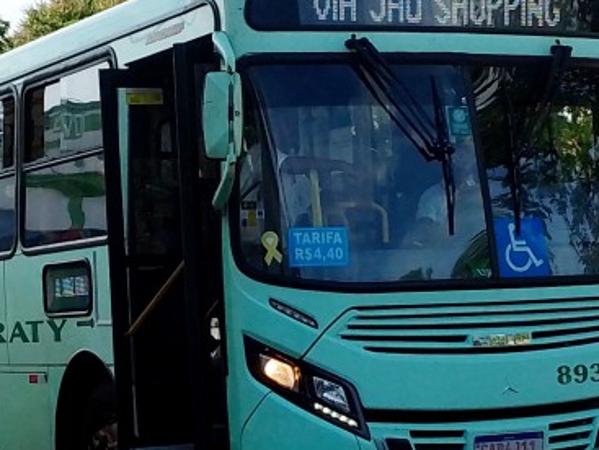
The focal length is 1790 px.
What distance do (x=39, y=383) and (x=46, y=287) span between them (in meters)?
0.66

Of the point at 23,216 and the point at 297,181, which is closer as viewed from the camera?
the point at 297,181

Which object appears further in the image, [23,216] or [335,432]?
[23,216]

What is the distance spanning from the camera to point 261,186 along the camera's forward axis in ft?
30.5

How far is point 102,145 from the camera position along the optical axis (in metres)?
10.7

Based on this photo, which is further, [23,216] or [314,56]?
[23,216]

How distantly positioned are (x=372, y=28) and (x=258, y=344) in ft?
5.95

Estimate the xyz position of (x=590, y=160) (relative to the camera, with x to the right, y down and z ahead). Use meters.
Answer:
(1.59, -0.35, 9.93)

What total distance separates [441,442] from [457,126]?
66.3 inches

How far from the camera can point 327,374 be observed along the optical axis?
9.02m

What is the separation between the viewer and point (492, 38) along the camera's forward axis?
9812mm

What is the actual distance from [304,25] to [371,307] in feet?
5.10

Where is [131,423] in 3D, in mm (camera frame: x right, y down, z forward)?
(-945, 1116, 10045)

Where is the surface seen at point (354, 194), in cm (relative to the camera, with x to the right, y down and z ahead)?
(29, -16, 929)

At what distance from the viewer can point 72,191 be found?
1120 cm

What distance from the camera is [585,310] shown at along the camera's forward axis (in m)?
9.59

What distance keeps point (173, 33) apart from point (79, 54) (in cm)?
141

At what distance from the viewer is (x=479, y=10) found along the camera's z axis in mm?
9891

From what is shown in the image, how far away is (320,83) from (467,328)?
4.87 feet

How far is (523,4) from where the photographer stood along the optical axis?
10066 mm

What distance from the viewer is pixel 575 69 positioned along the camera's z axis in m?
10.1
